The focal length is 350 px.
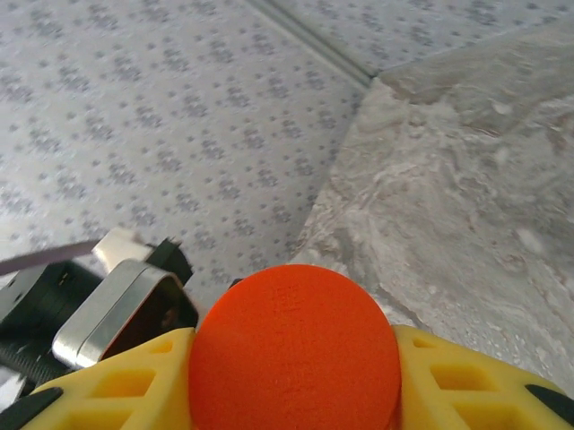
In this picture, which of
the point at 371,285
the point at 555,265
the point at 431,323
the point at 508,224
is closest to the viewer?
the point at 555,265

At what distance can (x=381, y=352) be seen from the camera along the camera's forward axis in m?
0.08

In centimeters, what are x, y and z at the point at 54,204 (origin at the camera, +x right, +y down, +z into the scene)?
(-41.2, -1.9, 61.1)

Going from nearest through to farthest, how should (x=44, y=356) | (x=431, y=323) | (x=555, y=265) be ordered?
(x=44, y=356), (x=555, y=265), (x=431, y=323)

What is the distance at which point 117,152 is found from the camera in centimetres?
63.4

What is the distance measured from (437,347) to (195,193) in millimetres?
663

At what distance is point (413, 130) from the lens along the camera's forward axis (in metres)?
0.55

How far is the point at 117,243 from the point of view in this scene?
0.517 ft

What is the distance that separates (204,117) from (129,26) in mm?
196

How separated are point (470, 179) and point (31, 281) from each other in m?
0.43

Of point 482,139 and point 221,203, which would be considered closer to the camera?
point 482,139

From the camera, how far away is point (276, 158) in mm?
748

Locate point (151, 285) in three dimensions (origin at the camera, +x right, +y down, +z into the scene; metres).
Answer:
(-0.051, 0.026, 0.129)

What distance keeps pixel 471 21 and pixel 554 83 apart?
17.9 centimetres

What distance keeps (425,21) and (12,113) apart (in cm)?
67.6

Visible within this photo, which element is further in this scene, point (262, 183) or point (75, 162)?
point (262, 183)

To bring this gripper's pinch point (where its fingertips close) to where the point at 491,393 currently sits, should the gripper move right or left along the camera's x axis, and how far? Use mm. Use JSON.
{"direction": "right", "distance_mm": 35}

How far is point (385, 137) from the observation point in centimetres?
60.8

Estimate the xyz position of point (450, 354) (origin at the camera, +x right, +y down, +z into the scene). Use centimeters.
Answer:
(3.5, 3.0, 7.4)

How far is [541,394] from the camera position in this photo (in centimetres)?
6.1

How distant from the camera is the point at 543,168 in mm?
350

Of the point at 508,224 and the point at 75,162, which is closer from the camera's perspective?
the point at 508,224

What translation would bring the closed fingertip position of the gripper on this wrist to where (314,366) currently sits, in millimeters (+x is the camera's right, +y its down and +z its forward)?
(5, -3, -18)

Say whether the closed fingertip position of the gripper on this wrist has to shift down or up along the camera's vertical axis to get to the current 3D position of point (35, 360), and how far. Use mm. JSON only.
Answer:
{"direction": "down", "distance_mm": 38}

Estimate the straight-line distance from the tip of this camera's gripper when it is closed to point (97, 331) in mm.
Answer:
72

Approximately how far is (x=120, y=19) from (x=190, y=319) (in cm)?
63.6

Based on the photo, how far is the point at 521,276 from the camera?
0.33 meters
